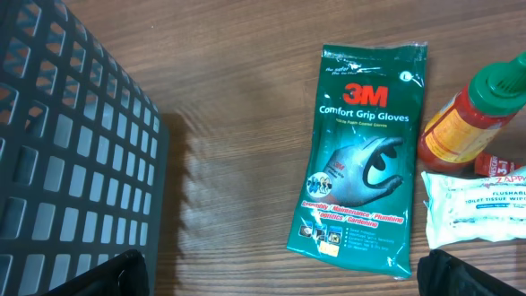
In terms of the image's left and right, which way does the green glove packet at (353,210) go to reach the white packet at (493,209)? Right.
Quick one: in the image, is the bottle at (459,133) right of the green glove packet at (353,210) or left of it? Right.
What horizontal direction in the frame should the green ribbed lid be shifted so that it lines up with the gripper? Left.
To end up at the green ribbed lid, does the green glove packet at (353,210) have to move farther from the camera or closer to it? Closer.
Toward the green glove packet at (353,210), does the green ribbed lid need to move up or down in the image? Down.
